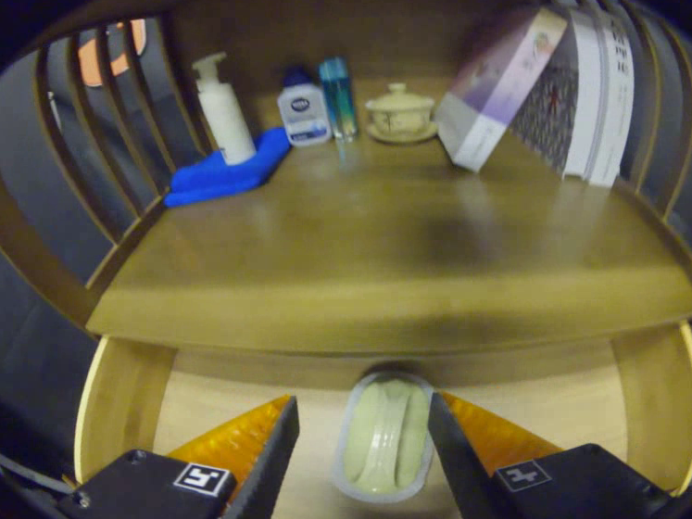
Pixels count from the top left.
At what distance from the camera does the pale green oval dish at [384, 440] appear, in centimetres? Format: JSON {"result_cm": 17.4}
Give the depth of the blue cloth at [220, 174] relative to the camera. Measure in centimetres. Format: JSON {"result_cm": 31.0}
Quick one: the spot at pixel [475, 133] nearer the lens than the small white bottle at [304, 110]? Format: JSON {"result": true}
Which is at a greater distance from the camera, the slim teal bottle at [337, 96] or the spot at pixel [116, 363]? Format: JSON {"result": "slim teal bottle at [337, 96]"}
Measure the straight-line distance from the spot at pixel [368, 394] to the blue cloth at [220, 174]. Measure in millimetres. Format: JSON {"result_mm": 302}
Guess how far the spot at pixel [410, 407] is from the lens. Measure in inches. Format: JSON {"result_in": 7.5}
